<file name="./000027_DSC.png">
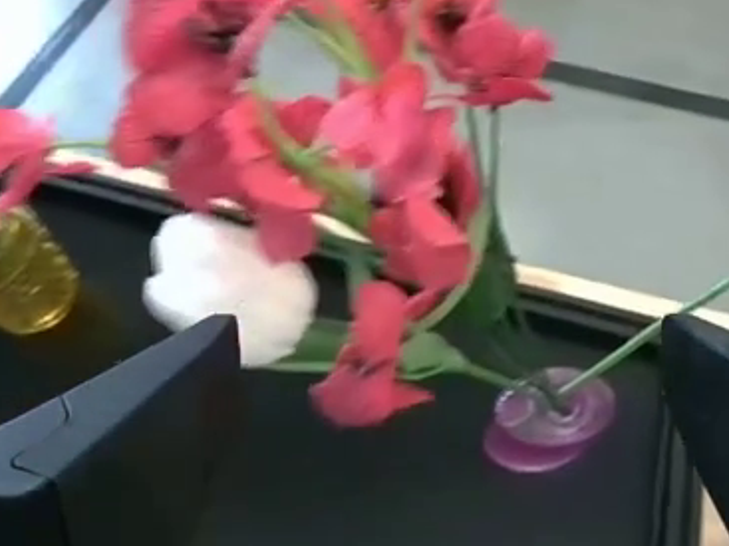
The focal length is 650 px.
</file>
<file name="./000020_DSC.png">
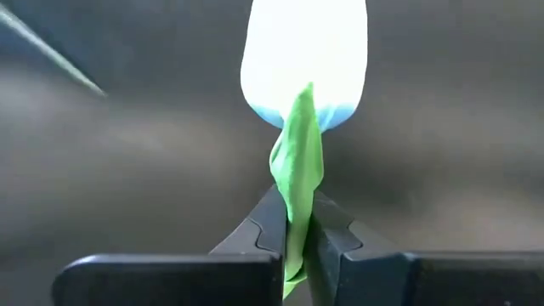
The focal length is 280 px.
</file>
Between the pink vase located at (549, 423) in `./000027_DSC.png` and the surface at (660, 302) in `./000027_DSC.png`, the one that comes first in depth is the pink vase located at (549, 423) in `./000027_DSC.png`.
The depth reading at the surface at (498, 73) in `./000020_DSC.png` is 15.5 cm.
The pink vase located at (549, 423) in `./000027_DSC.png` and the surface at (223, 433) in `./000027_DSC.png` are 31.1 cm apart.
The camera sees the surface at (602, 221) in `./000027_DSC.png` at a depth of 144.4 cm.
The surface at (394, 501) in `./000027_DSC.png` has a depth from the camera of 41.8 cm.
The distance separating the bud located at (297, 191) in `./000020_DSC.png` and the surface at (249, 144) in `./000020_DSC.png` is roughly 11.7 cm.
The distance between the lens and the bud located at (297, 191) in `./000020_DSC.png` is 7.6 cm.
